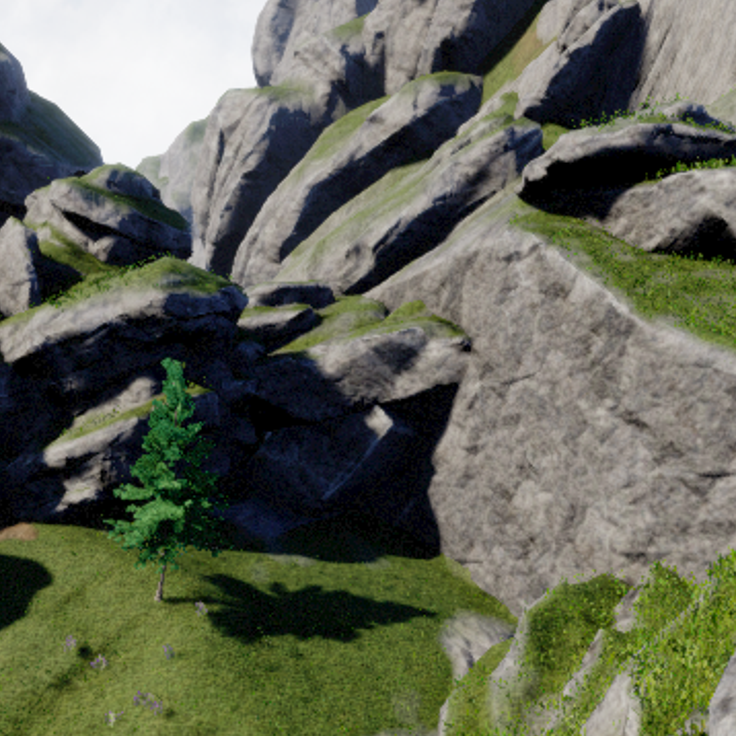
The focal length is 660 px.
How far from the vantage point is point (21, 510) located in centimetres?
3279

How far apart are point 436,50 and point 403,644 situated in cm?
5921

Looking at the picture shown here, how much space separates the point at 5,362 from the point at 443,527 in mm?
24762

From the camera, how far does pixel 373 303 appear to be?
4123cm

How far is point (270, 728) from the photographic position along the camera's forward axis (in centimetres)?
2191

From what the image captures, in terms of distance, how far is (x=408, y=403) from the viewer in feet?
126

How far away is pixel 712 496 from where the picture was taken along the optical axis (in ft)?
79.9

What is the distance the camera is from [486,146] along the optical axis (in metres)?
47.9

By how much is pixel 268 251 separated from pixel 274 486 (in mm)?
32146

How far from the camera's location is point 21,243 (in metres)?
34.0

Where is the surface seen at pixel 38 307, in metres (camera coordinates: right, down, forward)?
(-16.99, -3.02, 32.74)

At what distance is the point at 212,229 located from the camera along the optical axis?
70.5 metres

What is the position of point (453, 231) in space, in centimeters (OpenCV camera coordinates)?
(569, -928, 4742)

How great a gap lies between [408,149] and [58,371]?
44.0 meters

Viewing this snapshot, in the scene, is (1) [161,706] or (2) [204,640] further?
(2) [204,640]

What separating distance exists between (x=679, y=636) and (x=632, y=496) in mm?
8958

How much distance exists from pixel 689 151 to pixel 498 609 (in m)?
23.9

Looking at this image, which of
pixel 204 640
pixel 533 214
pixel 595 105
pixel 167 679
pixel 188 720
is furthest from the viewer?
pixel 595 105

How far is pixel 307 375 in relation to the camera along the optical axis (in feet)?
119

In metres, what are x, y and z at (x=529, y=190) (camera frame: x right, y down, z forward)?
(8.23, -9.10, 36.14)

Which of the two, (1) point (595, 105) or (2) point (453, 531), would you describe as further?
(1) point (595, 105)

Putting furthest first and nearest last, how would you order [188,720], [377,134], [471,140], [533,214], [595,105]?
[377,134], [595,105], [471,140], [533,214], [188,720]

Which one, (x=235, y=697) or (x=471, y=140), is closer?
(x=235, y=697)
